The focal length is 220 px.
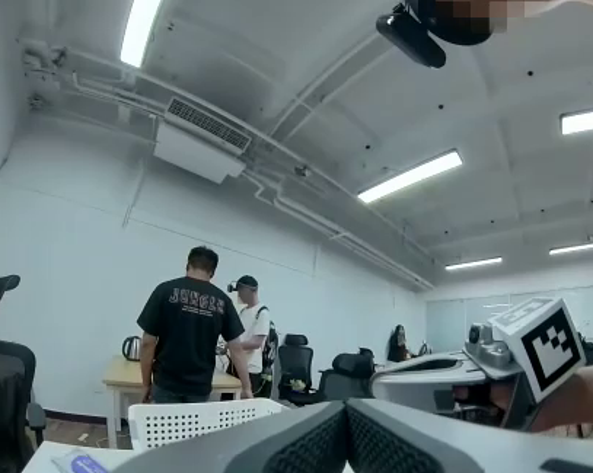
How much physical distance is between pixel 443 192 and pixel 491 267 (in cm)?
291.1

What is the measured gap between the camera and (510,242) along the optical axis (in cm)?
394.6

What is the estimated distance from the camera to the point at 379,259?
13.699ft

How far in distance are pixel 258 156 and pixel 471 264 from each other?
4.598 m

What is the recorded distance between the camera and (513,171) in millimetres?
2533

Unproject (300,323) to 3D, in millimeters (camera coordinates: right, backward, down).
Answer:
(35, -3216, 1332)

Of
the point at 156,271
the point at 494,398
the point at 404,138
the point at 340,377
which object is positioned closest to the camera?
the point at 494,398

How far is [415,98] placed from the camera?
2.230 m

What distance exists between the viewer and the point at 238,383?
147.7 cm

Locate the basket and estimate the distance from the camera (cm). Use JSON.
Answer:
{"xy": [194, 419], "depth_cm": 40.9}

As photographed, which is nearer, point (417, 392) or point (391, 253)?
point (417, 392)

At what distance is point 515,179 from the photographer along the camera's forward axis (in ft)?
8.719

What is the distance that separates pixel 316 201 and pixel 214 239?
165.2cm

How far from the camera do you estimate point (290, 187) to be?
3314mm

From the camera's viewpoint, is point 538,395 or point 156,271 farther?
point 156,271

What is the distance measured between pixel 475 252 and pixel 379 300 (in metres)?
3.023

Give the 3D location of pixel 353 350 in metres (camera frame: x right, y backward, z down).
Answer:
(1.010, -3.604, 2.096)

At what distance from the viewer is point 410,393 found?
13.6 centimetres
